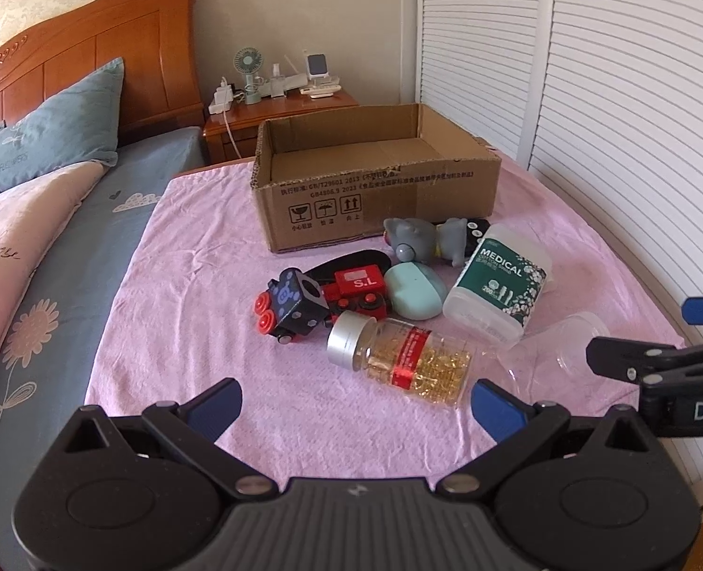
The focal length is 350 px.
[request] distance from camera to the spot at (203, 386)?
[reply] Around 241 mm.
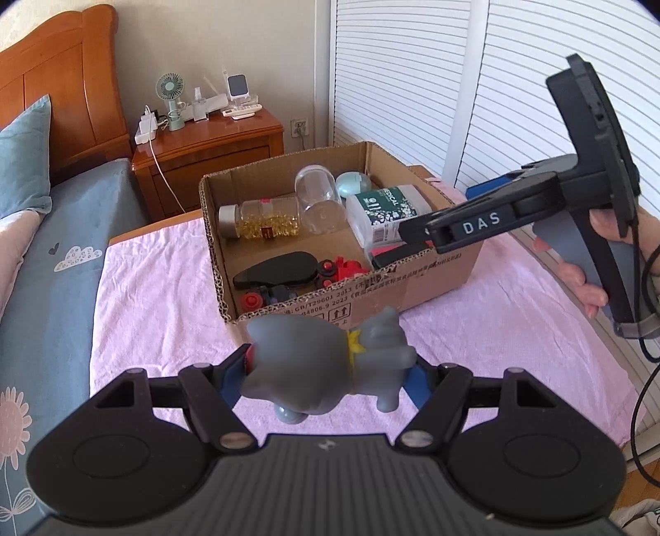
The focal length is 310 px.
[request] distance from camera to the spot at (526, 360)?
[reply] Around 257 mm.
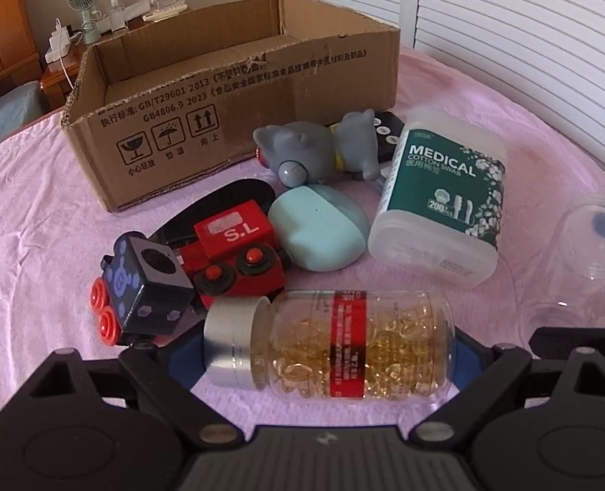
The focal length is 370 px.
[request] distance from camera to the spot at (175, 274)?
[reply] Around 156 mm.
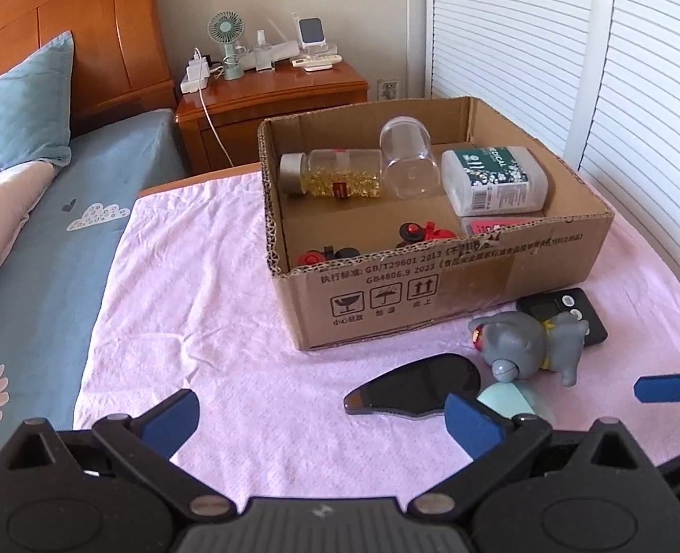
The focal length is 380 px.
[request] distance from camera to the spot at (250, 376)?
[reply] Around 242 mm.
